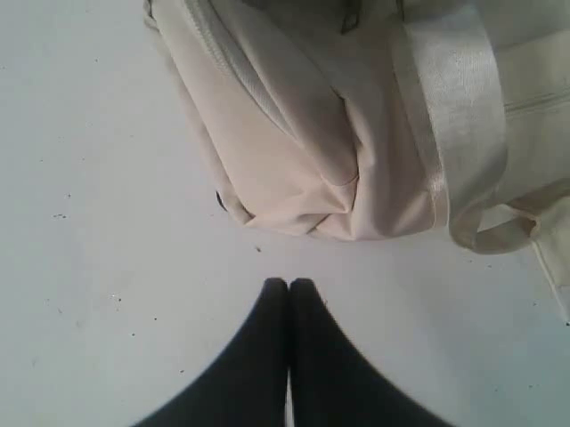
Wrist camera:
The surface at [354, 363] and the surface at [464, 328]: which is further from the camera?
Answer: The surface at [464, 328]
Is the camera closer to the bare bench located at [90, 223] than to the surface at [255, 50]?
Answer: No
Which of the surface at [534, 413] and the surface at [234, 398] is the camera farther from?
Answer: The surface at [534, 413]
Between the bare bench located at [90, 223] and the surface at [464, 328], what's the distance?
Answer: About 27.6 cm
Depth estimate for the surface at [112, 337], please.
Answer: About 30.4 cm
